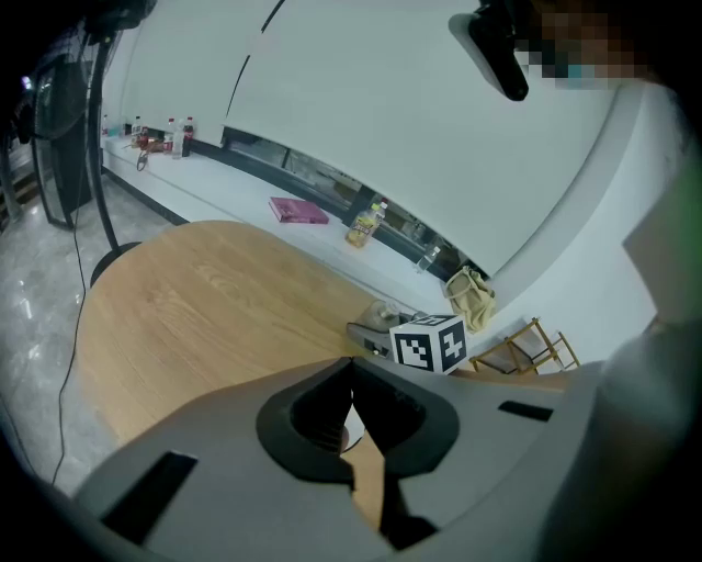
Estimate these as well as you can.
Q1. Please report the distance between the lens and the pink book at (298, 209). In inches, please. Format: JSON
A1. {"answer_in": 27.1}

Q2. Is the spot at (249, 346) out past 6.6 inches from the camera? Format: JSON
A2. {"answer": true}

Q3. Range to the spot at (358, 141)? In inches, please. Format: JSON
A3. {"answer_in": 22.2}

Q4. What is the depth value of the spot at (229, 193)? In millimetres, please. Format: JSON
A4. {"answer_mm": 603}

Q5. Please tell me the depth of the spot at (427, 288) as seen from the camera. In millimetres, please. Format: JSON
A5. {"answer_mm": 841}

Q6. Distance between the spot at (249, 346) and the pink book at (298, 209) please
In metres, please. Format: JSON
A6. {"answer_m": 0.627}

